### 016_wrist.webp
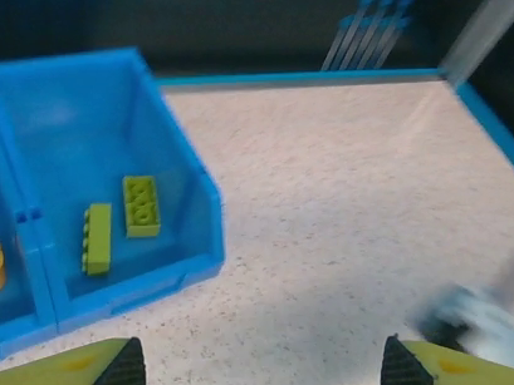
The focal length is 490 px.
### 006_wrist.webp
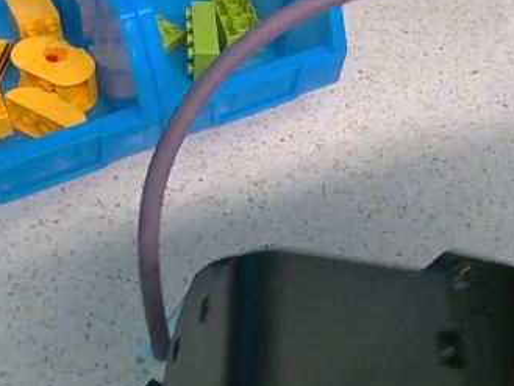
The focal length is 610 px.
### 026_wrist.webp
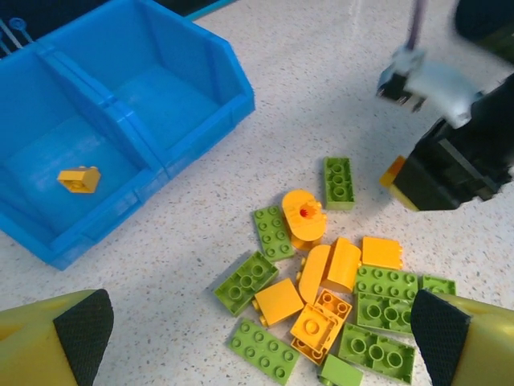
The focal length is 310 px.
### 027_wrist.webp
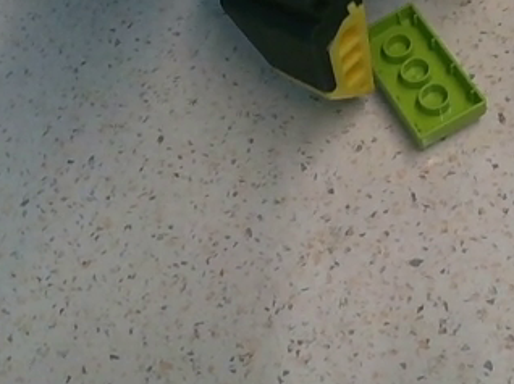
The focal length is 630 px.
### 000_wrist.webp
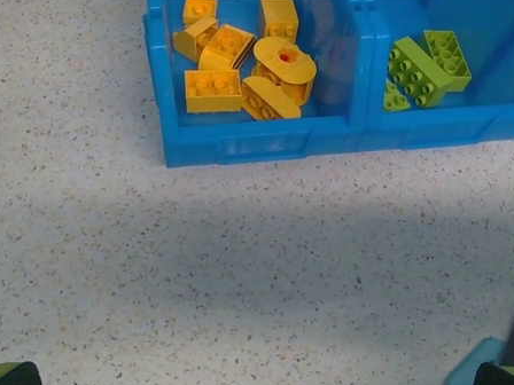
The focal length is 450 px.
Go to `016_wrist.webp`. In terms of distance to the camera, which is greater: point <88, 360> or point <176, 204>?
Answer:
point <176, 204>
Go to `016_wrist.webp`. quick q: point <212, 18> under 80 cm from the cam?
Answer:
Yes.
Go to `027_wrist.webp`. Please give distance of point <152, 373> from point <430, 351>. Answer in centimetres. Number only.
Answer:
11.3
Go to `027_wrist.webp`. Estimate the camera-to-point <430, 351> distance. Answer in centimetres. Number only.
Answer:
23.0
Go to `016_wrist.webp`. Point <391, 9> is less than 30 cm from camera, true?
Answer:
No.
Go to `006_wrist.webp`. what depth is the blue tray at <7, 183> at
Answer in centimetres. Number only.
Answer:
37.8
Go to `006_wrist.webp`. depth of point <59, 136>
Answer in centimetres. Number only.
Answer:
37.9
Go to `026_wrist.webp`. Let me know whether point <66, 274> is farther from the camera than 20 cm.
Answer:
Yes.
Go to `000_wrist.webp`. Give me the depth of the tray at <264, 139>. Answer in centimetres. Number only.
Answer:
34.1
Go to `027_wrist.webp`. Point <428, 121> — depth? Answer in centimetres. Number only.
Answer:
26.1
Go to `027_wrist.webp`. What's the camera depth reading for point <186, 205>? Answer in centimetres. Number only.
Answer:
28.9
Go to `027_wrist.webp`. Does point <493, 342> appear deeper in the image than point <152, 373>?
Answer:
No.
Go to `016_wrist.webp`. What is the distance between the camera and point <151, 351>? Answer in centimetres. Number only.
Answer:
44.2
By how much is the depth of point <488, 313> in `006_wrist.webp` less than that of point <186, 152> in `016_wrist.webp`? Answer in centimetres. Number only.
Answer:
30.8
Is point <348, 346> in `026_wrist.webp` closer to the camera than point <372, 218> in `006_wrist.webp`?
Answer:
Yes.
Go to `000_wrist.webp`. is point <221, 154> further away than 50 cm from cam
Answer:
No.
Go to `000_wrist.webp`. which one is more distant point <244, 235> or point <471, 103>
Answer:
point <471, 103>
